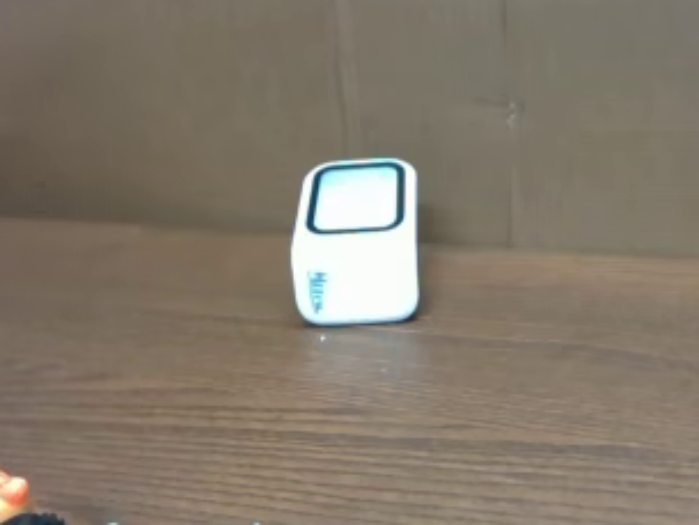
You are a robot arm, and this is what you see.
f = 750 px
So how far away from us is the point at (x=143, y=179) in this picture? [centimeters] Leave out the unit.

80.8

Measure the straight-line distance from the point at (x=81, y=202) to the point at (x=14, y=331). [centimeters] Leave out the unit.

29.0

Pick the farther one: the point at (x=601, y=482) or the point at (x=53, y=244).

point at (x=53, y=244)

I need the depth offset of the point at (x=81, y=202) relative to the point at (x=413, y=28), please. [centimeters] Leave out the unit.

25.9

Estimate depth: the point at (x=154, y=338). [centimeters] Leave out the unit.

56.3

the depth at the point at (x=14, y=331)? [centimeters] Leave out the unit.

60.4

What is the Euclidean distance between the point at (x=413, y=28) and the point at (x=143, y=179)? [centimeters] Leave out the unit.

35.0

